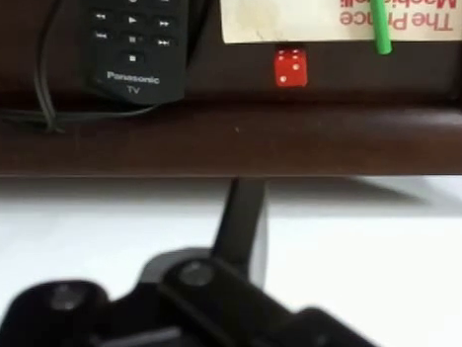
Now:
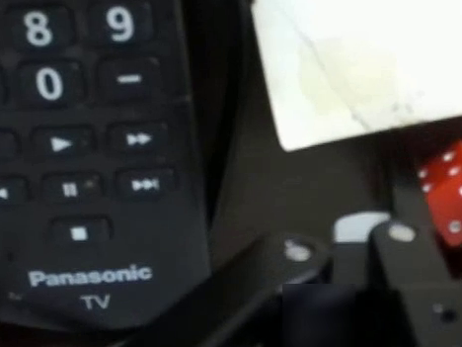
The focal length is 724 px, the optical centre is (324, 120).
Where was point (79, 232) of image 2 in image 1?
[132, 58]
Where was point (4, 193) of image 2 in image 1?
[105, 36]
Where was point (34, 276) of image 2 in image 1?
[109, 73]
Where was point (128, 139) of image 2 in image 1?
[160, 23]
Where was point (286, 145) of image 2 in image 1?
[225, 41]
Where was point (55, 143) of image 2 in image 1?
[130, 19]
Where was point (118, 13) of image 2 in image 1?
out of view
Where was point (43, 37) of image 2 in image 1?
out of view
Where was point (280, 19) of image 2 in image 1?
out of view
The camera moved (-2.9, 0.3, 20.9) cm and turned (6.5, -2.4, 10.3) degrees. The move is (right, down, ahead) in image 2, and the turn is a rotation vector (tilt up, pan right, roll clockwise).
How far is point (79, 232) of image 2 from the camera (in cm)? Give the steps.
Same point in image 1: (132, 58)
Lens distortion: small
With the camera's turn undone = (132, 58) rotated by (-6.5, 2.4, -10.3) degrees = (164, 172)
Parallax in x = 164 − 79 = 85 px
Pixels from centre = 164 − 324 = -160 px
Depth = (focal length × move right − pixels from centre × move ahead) / parallax = (724 × (-2.9) − (-160) × 20.9) / 85 = (-2099.6 − (-3344)) / 85 = 1244.4 / 85 = 14.6 cm
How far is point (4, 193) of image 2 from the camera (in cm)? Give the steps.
Same point in image 1: (105, 36)
Lens distortion: small
With the camera's turn undone = (105, 36) rotated by (-6.5, 2.4, -10.3) degrees = (134, 156)
Parallax in x = 134 − 4 = 130 px
Pixels from centre = 134 − 324 = -190 px
Depth = (focal length × move right − pixels from centre × move ahead) / parallax = (724 × (-2.9) − (-190) × 20.9) / 130 = (-2099.6 − (-3971)) / 130 = 1871.4 / 130 = 14.4 cm
